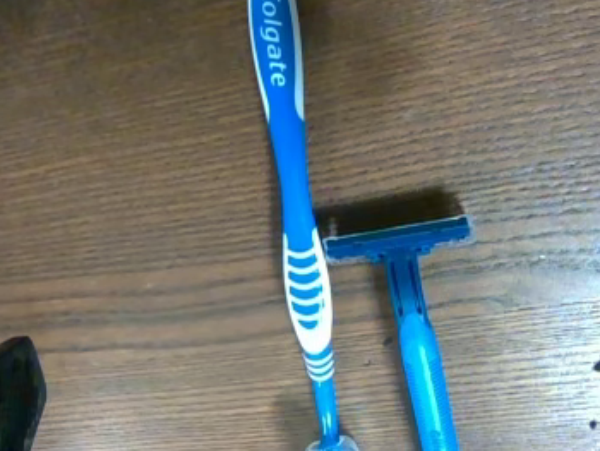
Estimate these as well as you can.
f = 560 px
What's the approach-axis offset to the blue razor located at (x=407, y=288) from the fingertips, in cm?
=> approximately 5.4 cm
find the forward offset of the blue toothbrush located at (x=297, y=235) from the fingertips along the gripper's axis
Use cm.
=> approximately 6.4 cm
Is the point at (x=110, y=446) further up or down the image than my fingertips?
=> down
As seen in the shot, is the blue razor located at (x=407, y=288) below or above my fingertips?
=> above
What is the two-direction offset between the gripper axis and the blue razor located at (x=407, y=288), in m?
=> right: 0.027 m, down: 0.024 m
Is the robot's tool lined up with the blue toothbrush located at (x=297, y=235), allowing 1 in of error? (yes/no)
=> yes
